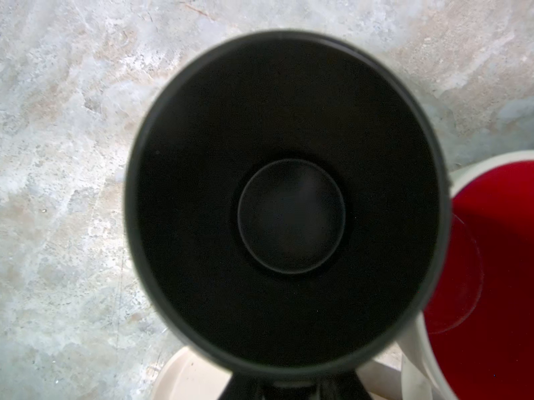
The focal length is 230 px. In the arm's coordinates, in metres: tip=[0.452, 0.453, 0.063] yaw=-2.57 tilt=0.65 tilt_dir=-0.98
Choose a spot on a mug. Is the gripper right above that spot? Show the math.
Mug: at (505, 336)
Spot straight below the gripper: (291, 296)
Error right in the image ≈ 0.101 m
Error up in the image ≈ -0.011 m
Image right, in the arm's axes = (cos(yaw), sin(yaw)) = (cos(-2.57), sin(-2.57)) = (-0.841, -0.541)
Image up, in the arm's axes = (-sin(yaw), cos(yaw)) = (0.541, -0.841)
Move = error right × image right + error up × image up = 0.101 × (-0.841, -0.541) + (-0.011) × (0.541, -0.841) = (-0.091, -0.045) m
Goal = tip + move = (0.452, 0.453) + (-0.091, -0.045) = (0.361, 0.408) m
Length of the move = √((-0.091)² + (-0.045)²) = 0.102 m
Lined up (within 0.02 m)? 0.102 ≥ 0.02, so no
